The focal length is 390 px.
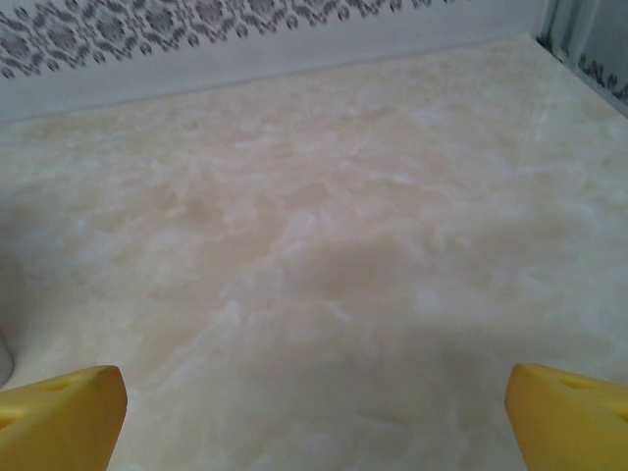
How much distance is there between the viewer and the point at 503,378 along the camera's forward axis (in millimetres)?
179

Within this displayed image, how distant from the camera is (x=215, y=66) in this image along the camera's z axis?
18.68 inches

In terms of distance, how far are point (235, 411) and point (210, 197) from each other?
17.3 cm

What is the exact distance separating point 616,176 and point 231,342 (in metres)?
0.273

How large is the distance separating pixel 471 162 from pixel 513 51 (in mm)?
203

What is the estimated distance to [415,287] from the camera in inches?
8.70

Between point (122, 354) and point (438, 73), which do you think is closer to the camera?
point (122, 354)

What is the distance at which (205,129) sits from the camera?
38.5cm

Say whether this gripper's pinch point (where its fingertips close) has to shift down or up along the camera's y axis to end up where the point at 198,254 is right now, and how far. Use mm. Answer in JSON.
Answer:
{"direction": "up", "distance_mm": 25}

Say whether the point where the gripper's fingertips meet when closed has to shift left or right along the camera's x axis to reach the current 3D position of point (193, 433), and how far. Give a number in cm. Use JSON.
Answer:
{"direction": "left", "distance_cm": 5.8}

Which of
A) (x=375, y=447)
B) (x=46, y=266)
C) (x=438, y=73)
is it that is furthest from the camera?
(x=438, y=73)

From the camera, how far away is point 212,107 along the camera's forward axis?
417 mm

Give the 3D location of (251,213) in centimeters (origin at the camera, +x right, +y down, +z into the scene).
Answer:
(-4.6, -1.9, 28.7)

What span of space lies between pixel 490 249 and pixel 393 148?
0.406ft

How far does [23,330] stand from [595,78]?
58.0 centimetres

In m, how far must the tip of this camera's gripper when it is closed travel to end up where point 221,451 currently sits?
0.112

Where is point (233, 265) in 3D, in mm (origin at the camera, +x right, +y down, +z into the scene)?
(-53, 17, 254)

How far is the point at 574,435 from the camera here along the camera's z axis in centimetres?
7.2

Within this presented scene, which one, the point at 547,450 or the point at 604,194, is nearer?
the point at 547,450

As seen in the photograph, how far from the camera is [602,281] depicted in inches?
8.10

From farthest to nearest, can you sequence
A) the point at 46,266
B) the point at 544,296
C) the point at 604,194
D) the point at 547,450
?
the point at 46,266, the point at 604,194, the point at 544,296, the point at 547,450

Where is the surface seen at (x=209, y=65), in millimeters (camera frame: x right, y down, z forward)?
(-129, -215, 474)

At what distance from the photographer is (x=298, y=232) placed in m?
0.266

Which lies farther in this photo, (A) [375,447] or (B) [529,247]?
(B) [529,247]

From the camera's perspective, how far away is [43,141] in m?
0.422

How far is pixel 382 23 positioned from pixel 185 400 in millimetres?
444

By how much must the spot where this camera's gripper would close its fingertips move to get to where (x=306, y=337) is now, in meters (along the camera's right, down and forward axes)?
(-0.005, 0.018, 0.117)
